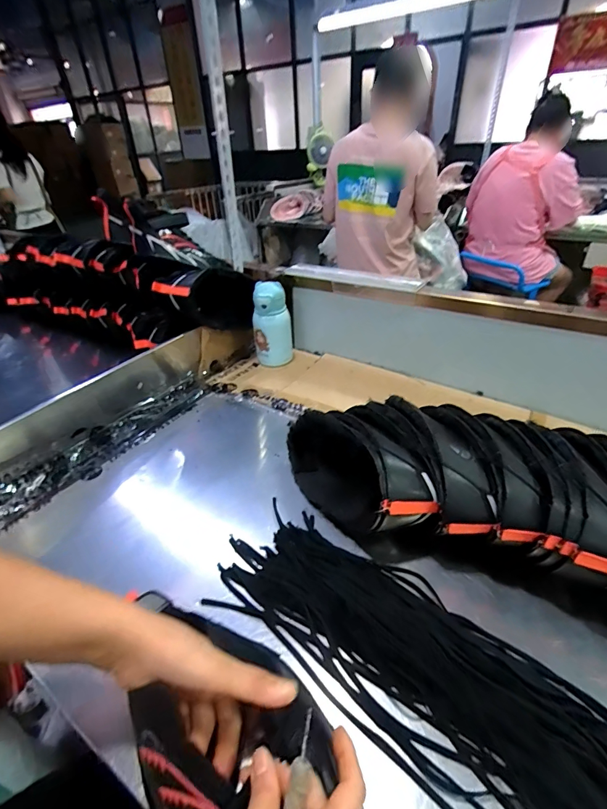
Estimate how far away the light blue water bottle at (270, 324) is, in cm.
82.0
